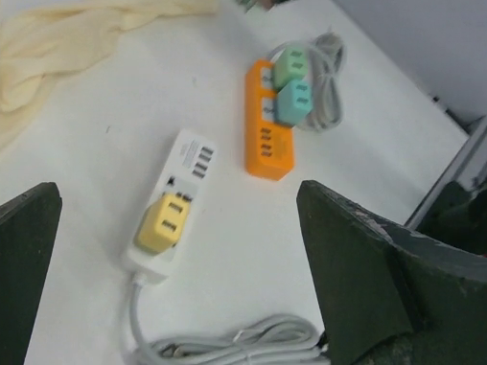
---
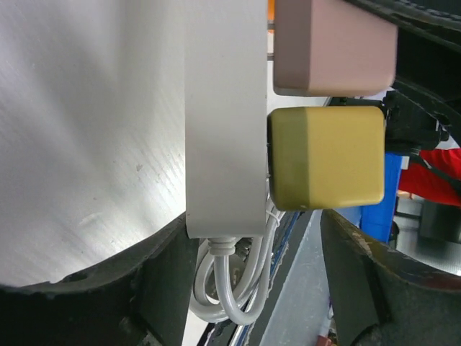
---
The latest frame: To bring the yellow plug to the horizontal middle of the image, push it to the left.
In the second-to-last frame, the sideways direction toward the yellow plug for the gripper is left.
